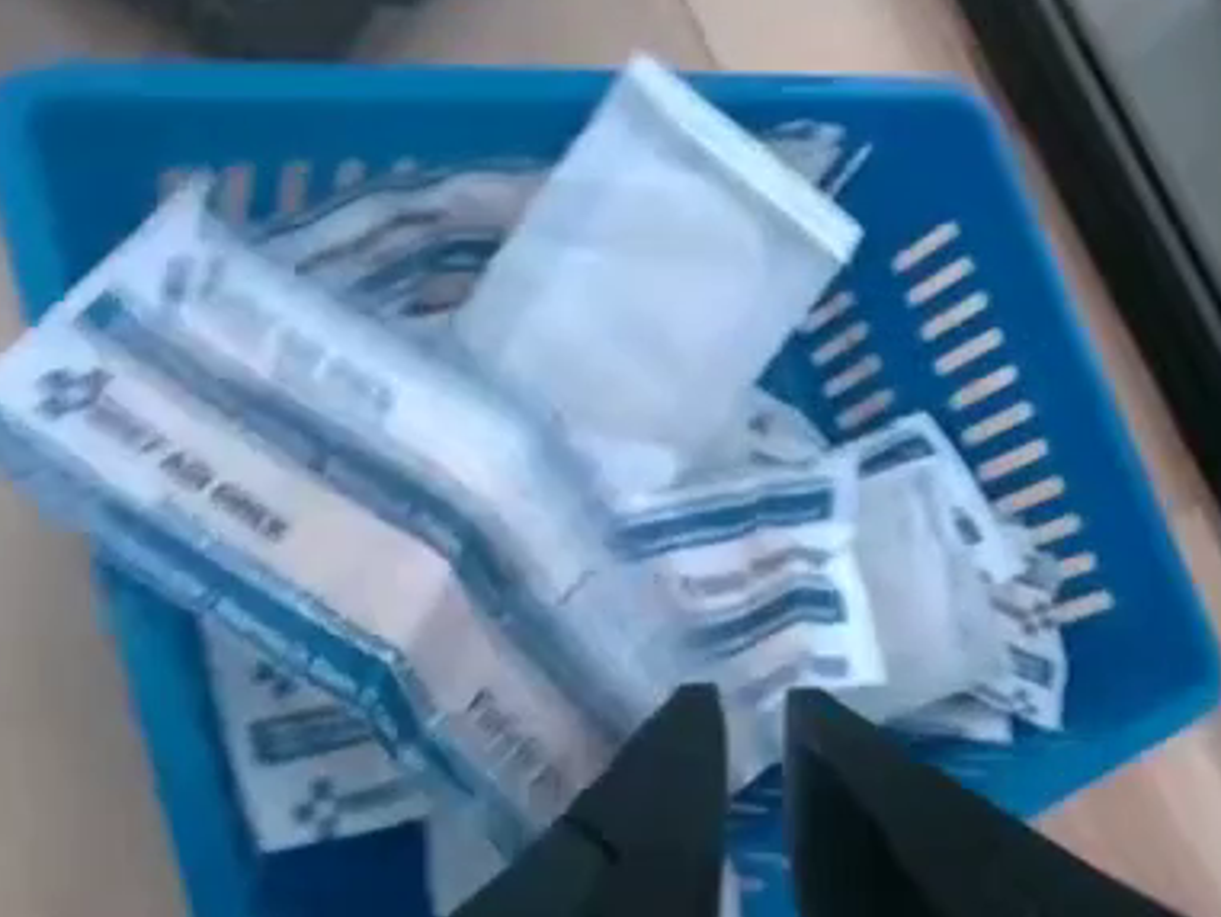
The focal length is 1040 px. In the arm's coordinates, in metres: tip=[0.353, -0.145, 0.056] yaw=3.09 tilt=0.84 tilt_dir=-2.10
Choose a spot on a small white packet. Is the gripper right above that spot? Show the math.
Small white packet: at (671, 258)
Where the gripper would land: (537, 796)
Offset right in the picture ~ -0.008 m, ignoring height (the point only appears right of the landing spot because of the viewpoint)
Offset up in the picture ~ 0.060 m
Picture right, in the arm's axes = (cos(yaw), sin(yaw)) = (cos(3.09), sin(3.09)) = (-0.999, 0.052)
Picture up, in the arm's axes = (-sin(yaw), cos(yaw)) = (-0.052, -0.999)
Move = offset right * picture right + offset up * picture up = -0.008 * (-0.999, 0.052) + 0.060 * (-0.052, -0.999) = (0.005, -0.060) m
Target = tip + move = (0.353, -0.145) + (0.005, -0.060) = (0.358, -0.205) m
Distance to move = sqrt(0.005**2 + (-0.060)**2) = 0.060 m
Lined up (within 0.02 m)? 0.060 >= 0.02, so no
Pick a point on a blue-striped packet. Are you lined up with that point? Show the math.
Blue-striped packet: at (280, 463)
Where the gripper would land: (537, 796)
Offset right in the picture ~ -0.049 m
Offset up in the picture ~ 0.024 m
Picture right, in the arm's axes = (cos(yaw), sin(yaw)) = (cos(3.09), sin(3.09)) = (-0.999, 0.052)
Picture up, in the arm's axes = (-sin(yaw), cos(yaw)) = (-0.052, -0.999)
Move = offset right * picture right + offset up * picture up = -0.049 * (-0.999, 0.052) + 0.024 * (-0.052, -0.999) = (0.048, -0.027) m
Target = tip + move = (0.353, -0.145) + (0.048, -0.027) = (0.401, -0.172) m
Distance to move = sqrt(0.048**2 + (-0.027)**2) = 0.055 m
Lined up (within 0.02 m)? 0.055 >= 0.02, so no
